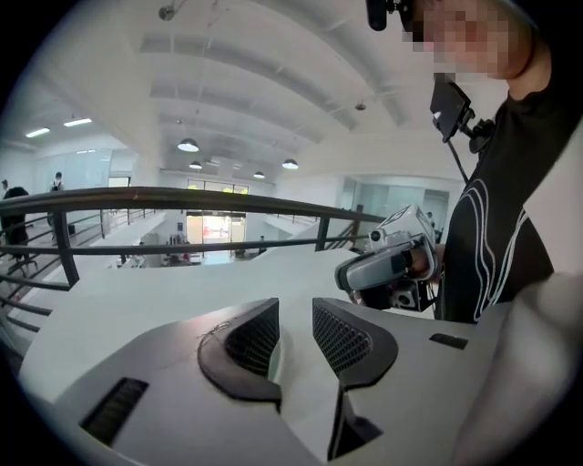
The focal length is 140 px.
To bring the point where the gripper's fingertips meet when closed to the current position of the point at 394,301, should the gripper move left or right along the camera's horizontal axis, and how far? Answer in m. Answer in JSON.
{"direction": "right", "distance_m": 0.155}

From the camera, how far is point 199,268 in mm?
425

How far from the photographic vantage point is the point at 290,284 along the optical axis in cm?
44.2

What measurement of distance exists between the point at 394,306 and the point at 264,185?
7.130 metres

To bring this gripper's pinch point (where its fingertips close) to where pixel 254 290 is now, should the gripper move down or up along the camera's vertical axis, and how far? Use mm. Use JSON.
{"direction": "down", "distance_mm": 117}

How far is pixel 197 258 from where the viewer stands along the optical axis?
520.2cm

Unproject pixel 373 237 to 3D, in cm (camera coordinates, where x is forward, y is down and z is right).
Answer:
(21.8, 0.8, 13.5)

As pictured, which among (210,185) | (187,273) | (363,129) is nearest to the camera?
(187,273)

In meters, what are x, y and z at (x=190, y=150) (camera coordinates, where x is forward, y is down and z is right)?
(2.755, -2.113, -2.674)

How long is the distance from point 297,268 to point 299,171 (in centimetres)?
587.3

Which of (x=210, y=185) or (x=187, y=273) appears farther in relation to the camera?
(x=210, y=185)

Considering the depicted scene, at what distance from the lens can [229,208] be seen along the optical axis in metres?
0.565

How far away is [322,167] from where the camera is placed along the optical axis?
4819 mm

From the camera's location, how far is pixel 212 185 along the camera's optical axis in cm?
585.9

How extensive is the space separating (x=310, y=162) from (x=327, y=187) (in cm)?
139.1

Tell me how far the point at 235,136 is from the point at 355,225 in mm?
5191

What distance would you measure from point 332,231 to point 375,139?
9.972 ft

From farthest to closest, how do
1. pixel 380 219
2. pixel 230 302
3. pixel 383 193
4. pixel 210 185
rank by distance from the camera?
pixel 210 185
pixel 383 193
pixel 380 219
pixel 230 302

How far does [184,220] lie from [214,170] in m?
2.754

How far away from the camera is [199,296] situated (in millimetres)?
297

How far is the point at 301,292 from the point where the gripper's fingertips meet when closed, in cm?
32.2

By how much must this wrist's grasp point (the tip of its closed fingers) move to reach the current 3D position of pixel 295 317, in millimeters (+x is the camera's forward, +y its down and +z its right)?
(186, 149, -5)

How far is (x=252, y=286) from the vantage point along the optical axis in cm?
39.5

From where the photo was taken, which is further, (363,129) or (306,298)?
(363,129)

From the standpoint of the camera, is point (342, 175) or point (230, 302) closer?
point (230, 302)

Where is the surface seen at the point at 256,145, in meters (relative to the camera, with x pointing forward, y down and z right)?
(5.002, -3.581, -1.558)

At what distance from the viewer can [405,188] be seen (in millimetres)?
4171
